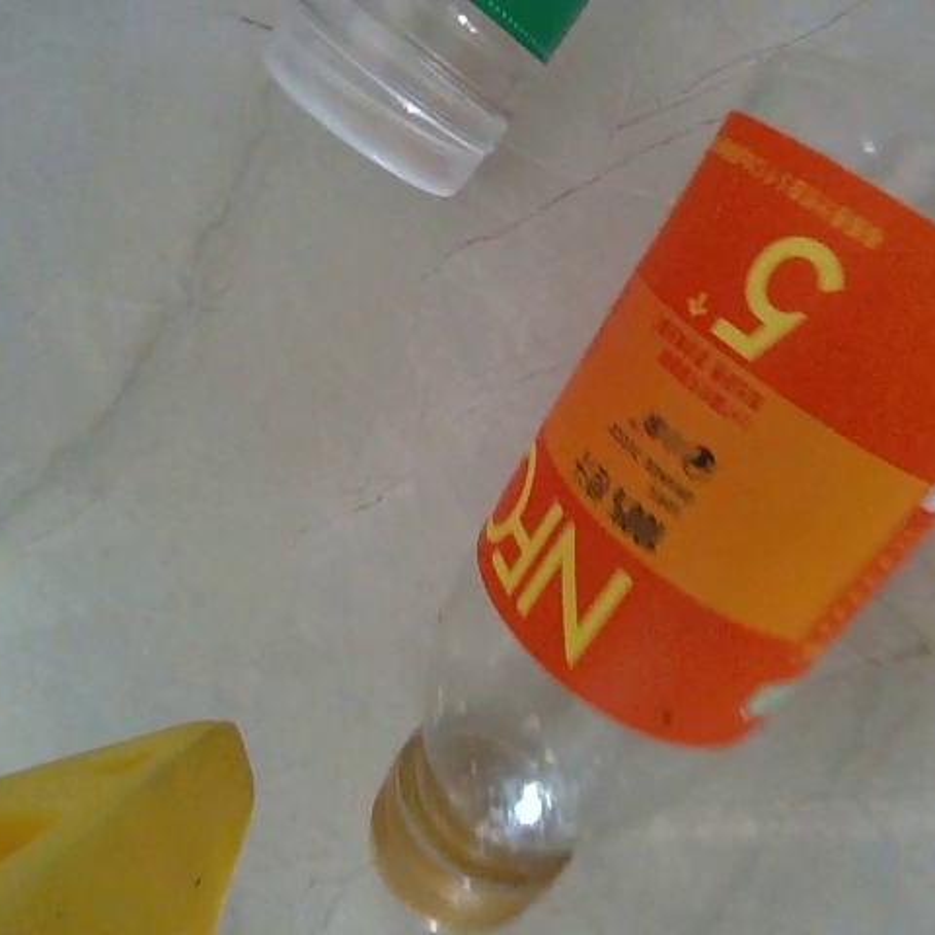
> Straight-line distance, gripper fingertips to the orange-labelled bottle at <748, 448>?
Around 4.2 cm, I'd say.
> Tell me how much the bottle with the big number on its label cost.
Can't tell from the photo.
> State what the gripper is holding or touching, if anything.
The gripper doesn't appear to be holding or touching anything.
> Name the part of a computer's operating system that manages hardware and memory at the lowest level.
The kernel.
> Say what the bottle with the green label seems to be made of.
It seems to be made of clear plastic.
